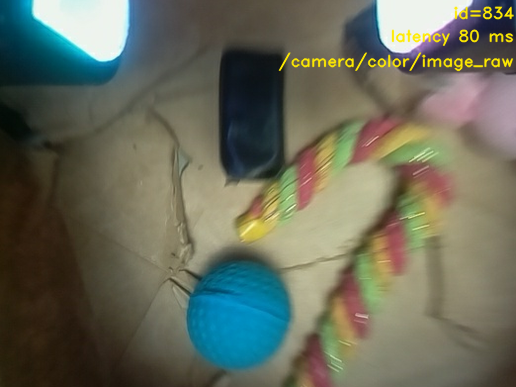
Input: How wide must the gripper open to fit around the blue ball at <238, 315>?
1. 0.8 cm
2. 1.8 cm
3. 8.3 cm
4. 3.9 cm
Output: 4
